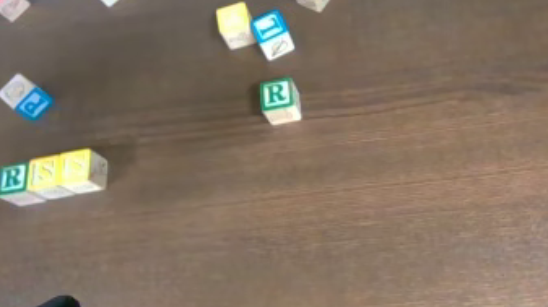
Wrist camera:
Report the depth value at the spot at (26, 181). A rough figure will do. About 52 cm.
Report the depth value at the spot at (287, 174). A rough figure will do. About 48 cm.
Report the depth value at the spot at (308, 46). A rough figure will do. About 53 cm.
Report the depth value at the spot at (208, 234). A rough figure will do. About 48 cm.
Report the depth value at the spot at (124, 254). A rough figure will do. About 50 cm.
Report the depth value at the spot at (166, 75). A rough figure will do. About 56 cm.
